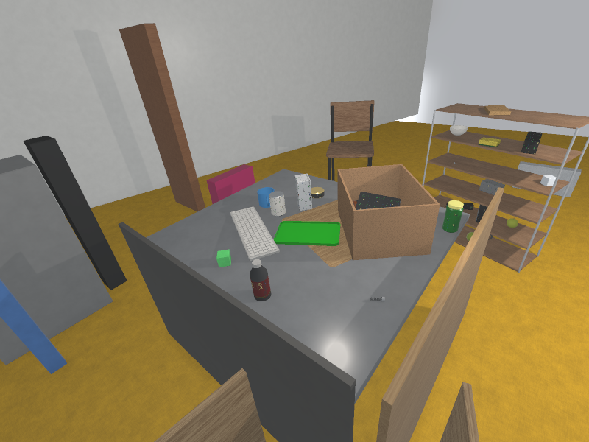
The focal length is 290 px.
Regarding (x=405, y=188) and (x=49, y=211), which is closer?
(x=405, y=188)

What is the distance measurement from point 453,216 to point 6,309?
1989 millimetres

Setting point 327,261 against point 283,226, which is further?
point 283,226

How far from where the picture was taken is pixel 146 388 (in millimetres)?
1429

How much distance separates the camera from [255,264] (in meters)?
0.94

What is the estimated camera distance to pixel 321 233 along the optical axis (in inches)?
51.60

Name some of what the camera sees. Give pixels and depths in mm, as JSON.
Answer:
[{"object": "can", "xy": [277, 203], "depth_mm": 1440}, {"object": "keyboard", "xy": [253, 233], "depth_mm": 1331}, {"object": "box", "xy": [303, 191], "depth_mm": 1459}, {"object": "tray", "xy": [308, 233], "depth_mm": 1324}]

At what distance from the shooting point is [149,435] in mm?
1253

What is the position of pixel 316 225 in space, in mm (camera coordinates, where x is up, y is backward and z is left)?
(-19, -1377, -106)

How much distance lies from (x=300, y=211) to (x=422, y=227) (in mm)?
627

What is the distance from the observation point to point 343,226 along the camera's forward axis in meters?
1.32

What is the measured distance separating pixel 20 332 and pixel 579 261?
10.587 ft

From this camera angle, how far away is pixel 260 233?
1327mm

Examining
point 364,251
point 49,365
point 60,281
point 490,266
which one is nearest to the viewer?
point 364,251

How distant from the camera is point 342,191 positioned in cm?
126.0

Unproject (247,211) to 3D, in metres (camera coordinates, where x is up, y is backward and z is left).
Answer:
(0.048, -1.515, 0.246)

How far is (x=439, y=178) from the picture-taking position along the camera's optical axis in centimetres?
231.7

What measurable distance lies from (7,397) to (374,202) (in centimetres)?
202.3
